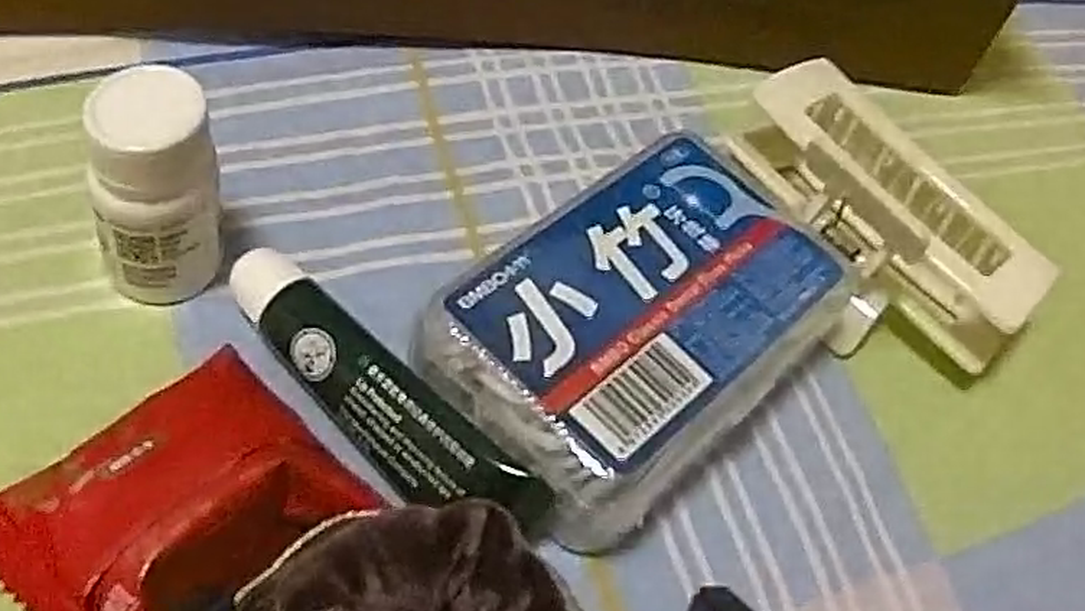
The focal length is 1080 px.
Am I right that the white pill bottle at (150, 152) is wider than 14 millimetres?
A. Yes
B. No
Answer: A. Yes
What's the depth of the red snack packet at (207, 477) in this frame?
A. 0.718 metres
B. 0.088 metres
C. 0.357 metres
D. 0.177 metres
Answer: D. 0.177 metres
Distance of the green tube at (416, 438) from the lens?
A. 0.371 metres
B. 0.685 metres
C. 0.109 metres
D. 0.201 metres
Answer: D. 0.201 metres
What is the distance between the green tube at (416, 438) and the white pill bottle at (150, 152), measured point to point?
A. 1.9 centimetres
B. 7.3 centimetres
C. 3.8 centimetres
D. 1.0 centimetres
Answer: B. 7.3 centimetres
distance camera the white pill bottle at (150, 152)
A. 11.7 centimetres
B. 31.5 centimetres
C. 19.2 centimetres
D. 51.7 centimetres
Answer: C. 19.2 centimetres
